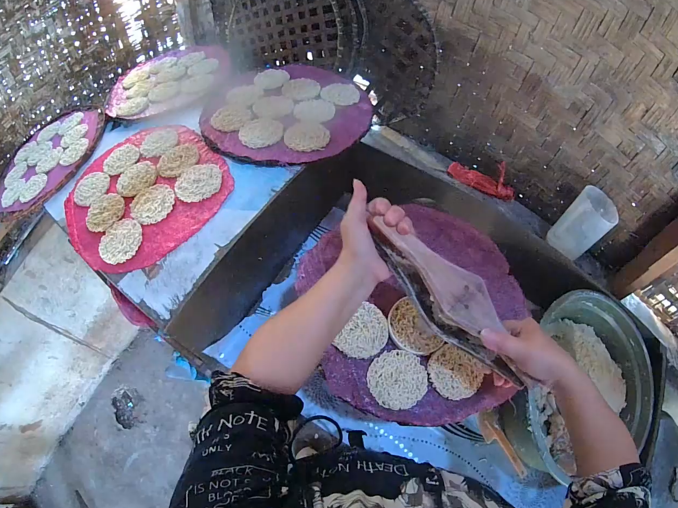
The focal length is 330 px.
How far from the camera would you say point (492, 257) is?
51.3cm

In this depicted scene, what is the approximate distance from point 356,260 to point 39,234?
92.1 centimetres

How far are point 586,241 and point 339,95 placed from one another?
25.01 inches

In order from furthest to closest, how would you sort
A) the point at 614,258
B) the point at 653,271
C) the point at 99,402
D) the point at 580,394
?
1. the point at 99,402
2. the point at 614,258
3. the point at 653,271
4. the point at 580,394

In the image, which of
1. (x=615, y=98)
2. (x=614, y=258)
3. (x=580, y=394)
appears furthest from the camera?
(x=614, y=258)

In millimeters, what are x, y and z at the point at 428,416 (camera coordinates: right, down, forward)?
(118, 212, 387)

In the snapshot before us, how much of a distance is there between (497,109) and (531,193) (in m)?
0.234

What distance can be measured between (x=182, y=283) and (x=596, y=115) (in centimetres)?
79.9

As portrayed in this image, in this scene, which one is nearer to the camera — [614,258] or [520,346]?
[520,346]

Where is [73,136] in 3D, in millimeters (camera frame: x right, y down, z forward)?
(-615, -290, 556)

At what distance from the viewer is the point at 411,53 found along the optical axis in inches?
25.03

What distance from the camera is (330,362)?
419 mm

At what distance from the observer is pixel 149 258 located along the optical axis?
1.439 feet

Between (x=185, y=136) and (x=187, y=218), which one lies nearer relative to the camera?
(x=187, y=218)

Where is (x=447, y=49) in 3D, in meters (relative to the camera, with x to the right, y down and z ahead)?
(0.227, -0.440, 0.583)

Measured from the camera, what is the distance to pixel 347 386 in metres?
0.402

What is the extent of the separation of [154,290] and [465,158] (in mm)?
751

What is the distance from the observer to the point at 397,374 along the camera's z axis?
16.21 inches

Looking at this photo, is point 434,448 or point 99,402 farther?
point 99,402

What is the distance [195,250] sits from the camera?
45.4 cm

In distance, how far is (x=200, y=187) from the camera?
0.504 meters

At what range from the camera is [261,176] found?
1.737 ft

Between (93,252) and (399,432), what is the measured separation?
63.0 cm
